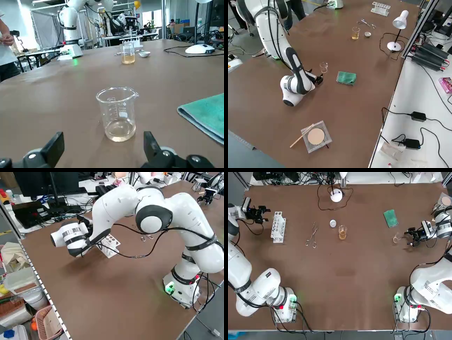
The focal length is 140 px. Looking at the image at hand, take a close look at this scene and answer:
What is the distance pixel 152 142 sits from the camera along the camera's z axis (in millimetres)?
127

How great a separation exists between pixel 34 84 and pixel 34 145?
412mm

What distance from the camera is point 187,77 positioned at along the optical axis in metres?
0.42

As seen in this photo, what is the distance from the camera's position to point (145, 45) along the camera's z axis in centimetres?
132.3

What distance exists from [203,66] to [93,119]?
463mm

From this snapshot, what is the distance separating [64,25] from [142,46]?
72.0 cm

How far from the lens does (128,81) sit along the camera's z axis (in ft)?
1.51

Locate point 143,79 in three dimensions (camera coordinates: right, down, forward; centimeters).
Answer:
(10.5, -1.7, 46.1)

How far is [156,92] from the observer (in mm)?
358

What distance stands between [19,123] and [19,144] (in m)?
0.08

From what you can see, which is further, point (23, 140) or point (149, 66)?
point (149, 66)

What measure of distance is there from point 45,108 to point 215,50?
2.789 feet

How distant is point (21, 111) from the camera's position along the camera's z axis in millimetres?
356

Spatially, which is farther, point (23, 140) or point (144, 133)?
point (23, 140)

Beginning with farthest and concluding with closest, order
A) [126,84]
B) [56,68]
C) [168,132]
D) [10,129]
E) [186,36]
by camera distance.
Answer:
[186,36] → [56,68] → [126,84] → [10,129] → [168,132]

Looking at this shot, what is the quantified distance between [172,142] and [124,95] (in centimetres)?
9.9

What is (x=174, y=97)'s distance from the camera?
0.32 metres

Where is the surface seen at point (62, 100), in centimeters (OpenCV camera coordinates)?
(-14.2, 4.6, 38.3)

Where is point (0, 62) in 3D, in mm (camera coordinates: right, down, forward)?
(-905, -183, 1092)

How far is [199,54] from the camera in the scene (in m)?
0.68

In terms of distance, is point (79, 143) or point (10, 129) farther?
point (10, 129)

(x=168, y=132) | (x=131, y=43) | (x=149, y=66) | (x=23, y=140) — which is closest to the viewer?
(x=168, y=132)

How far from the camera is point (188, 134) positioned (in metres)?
0.21
